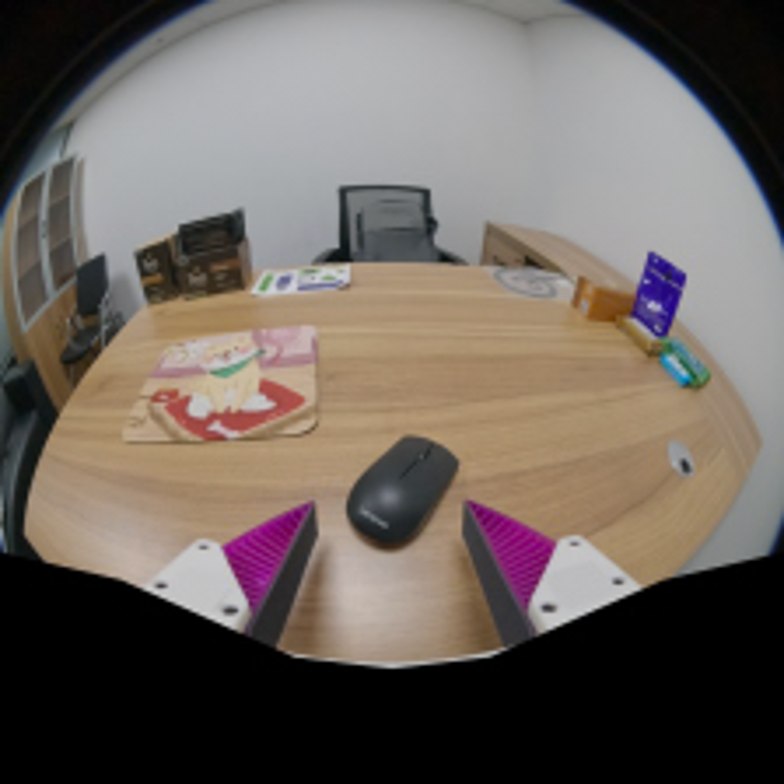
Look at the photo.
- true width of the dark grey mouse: 2 inches
